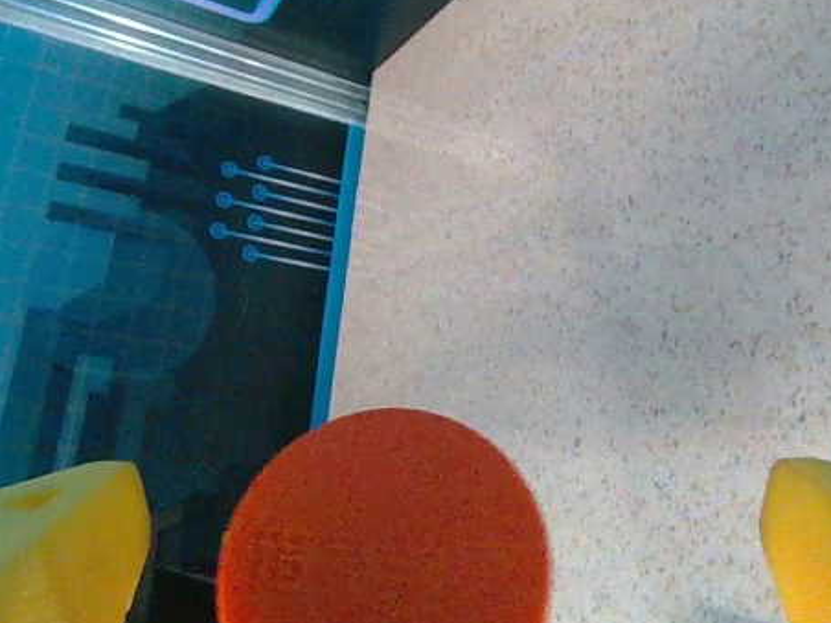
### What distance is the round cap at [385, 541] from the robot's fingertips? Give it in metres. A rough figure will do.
Around 0.02 m.

